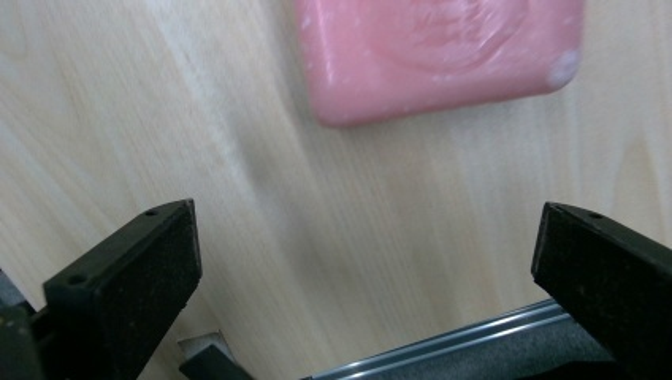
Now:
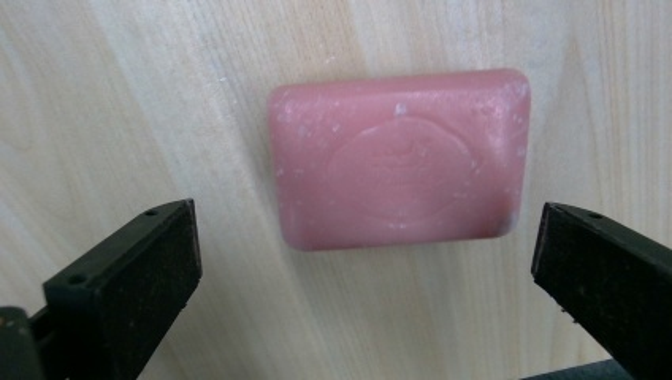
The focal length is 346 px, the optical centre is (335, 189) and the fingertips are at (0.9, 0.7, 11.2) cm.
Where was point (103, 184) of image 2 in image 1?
[109, 92]
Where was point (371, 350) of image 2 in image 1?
[411, 267]
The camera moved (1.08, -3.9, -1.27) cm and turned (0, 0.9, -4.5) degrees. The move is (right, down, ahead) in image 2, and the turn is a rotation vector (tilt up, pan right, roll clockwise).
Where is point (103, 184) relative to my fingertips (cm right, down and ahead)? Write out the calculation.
Match in image 1: (109, 92)
Lens distortion: small
With the camera's turn undone = (109, 92) rotated by (0, -0.9, 4.5) degrees = (110, 73)
Parallax in y = 73 - 184 = -111 px
Pixels from centre = 73 - 189 = -116 px
Depth = (focal length × move down - pixels from centre × move ahead) / parallax = (346 × (-3.9) - (-116) × (-1.27)) / (-111) = (-1349.4 - 147.32) / (-111) = -1496.72 / (-111) = 13.5 cm
Right of the camera = (x - centre x) × depth / focal length = (103 - 335) × 13.5 / 346 = -9.1 cm
Down from the camera = (y - centre y) × depth / focal length = (184 - 189) × 13.5 / 346 = -0.2 cm
From the fingertips = (right, down, depth) - fingertips = (-9.1, -0.2, 13.5) - (0.9, 0.7, 11.2) = (-10.0, -0.9, 2.3) cm
Between the fingers? no
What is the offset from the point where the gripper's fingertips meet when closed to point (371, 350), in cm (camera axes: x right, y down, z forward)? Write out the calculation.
Match in image 1: (411, 267)
Lens distortion: small
With the camera's turn undone = (411, 267) rotated by (0, -0.9, 4.5) degrees = (399, 272)
Parallax in y = 272 - 350 = -78 px
Pixels from centre = 272 - 189 = 83 px
Depth = (focal length × move down - pixels from centre × move ahead) / parallax = (346 × (-3.9) - 83 × (-1.27)) / (-78) = (-1349.4 - (-105.41)) / (-78) = -1243.99 / (-78) = 15.9 cm
Right of the camera = (x - centre x) × depth / focal length = (371 - 335) × 15.9 / 346 = 1.7 cm
Down from the camera = (y - centre y) × depth / focal length = (350 - 189) × 15.9 / 346 = 7.4 cm
From the fingertips = (right, down, depth) - fingertips = (1.7, 7.4, 15.9) - (0.9, 0.7, 11.2) = (0.8, 6.7, 4.7) cm
Between the fingers? no
